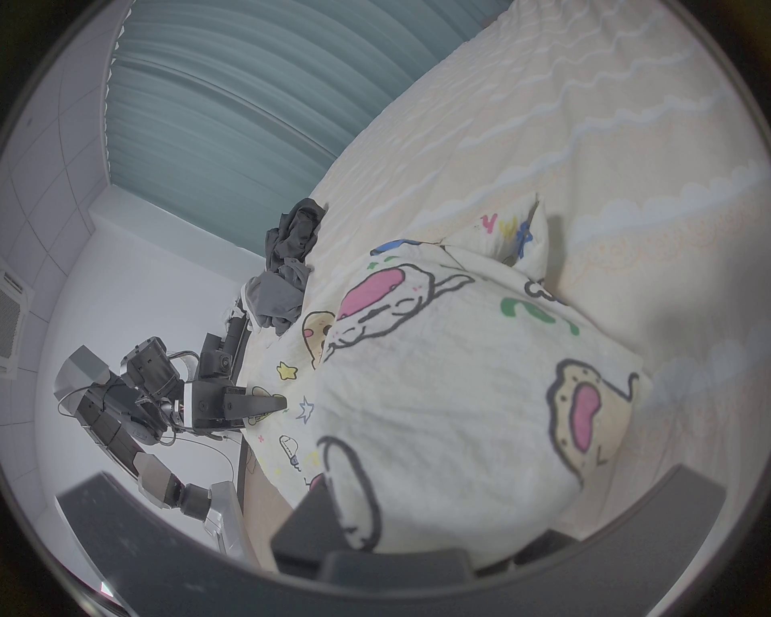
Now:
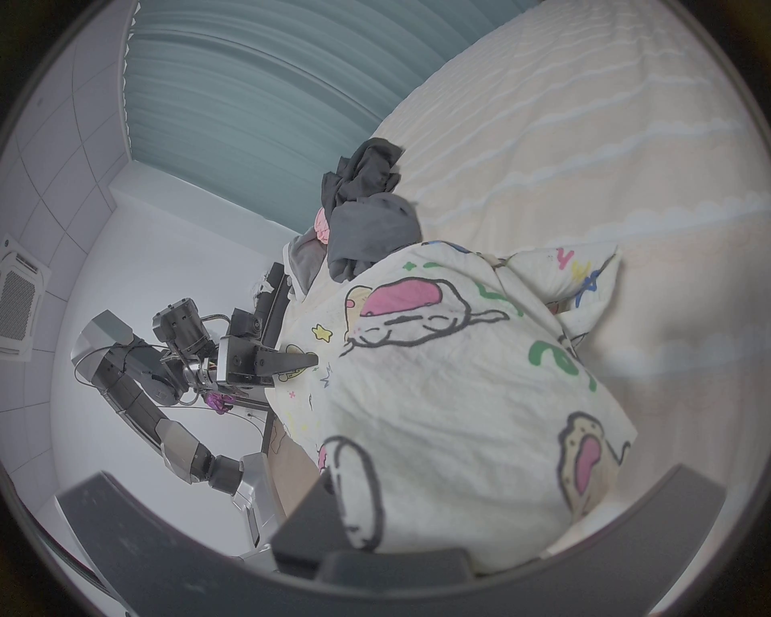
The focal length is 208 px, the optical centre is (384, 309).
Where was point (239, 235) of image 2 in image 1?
[210, 262]
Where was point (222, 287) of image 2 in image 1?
[195, 312]
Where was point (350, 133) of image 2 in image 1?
[309, 168]
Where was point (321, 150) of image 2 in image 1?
[284, 184]
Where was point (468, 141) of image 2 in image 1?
[346, 221]
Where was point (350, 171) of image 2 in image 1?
[283, 232]
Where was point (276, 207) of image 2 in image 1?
[245, 235]
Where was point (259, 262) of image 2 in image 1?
[229, 287]
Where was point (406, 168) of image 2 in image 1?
[321, 231]
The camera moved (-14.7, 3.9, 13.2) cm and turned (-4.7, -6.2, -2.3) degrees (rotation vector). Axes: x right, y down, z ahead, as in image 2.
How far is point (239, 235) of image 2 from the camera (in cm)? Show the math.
Match in image 1: (210, 262)
Lens distortion: too large to triangulate
Depth: about 197.3 cm
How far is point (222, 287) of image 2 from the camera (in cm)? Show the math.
Match in image 1: (195, 312)
Lens distortion: too large to triangulate
Depth: about 187.1 cm
